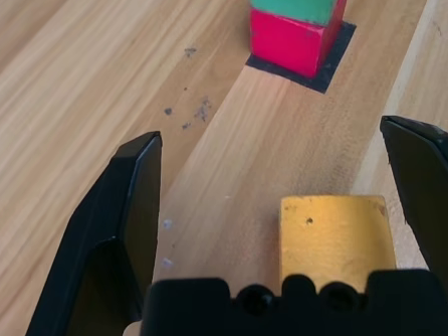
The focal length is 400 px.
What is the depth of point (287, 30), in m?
0.20
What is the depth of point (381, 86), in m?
0.22
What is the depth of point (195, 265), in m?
0.18
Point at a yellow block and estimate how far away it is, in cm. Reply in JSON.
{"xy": [334, 235], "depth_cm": 14.4}
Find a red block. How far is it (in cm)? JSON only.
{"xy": [289, 43], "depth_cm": 20.7}
